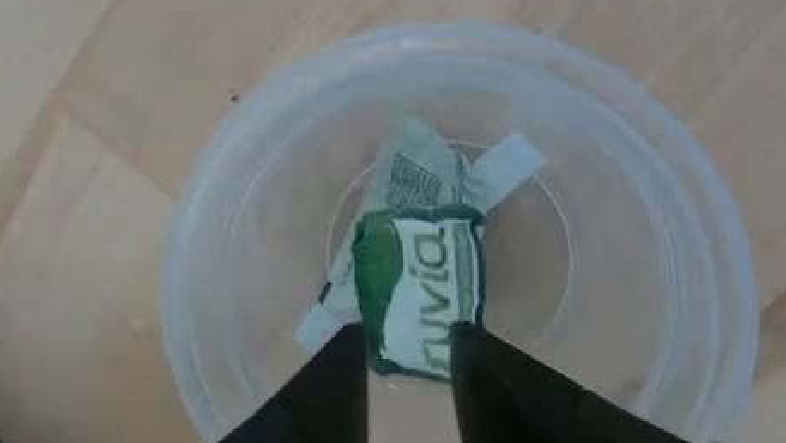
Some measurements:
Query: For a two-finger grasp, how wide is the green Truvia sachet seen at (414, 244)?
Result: 0.027 m wide.
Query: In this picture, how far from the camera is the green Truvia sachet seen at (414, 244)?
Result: Somewhere near 0.118 m.
